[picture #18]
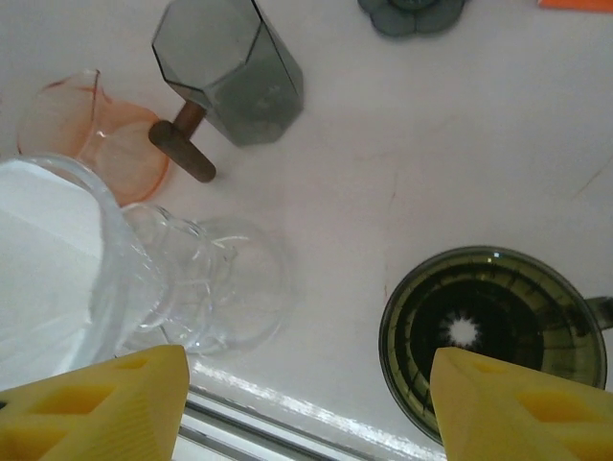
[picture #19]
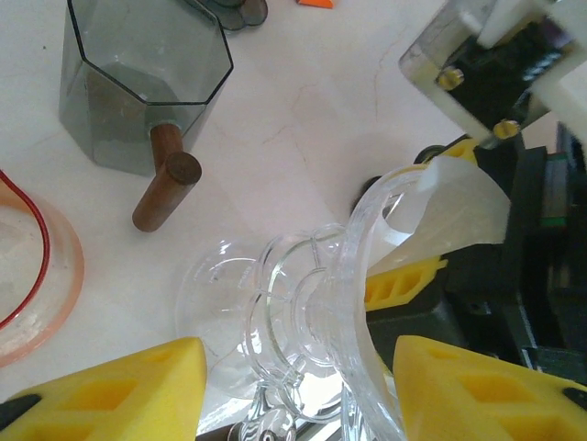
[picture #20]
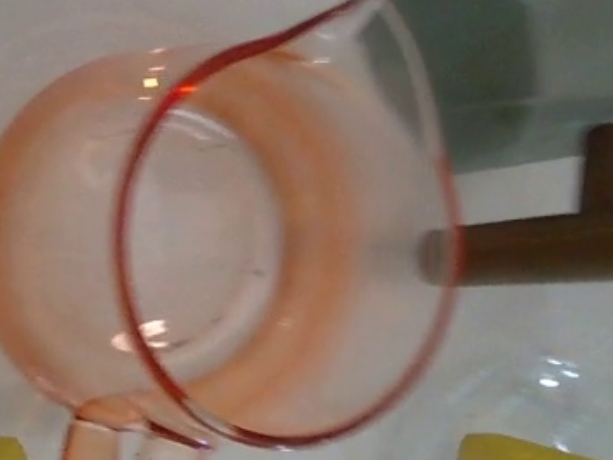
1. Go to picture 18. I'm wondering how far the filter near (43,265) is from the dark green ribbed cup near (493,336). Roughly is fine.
26 cm
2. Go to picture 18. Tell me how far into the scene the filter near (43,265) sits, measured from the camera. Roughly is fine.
15 cm
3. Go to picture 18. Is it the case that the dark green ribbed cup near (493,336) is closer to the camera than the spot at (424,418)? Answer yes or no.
No
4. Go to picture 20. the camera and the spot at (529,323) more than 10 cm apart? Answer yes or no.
Yes
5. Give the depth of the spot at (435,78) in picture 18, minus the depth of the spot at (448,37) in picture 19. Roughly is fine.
21 cm
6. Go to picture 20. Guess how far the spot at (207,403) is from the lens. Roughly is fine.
21 cm
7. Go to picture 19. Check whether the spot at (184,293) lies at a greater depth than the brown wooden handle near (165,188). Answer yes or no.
Yes
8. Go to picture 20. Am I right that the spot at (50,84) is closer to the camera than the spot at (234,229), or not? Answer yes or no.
Yes
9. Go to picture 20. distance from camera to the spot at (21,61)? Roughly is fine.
18 cm
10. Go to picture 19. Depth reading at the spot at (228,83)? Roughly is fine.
32 cm
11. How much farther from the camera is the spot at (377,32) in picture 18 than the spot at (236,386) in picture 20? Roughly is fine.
11 cm
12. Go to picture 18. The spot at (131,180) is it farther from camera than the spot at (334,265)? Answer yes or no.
Yes
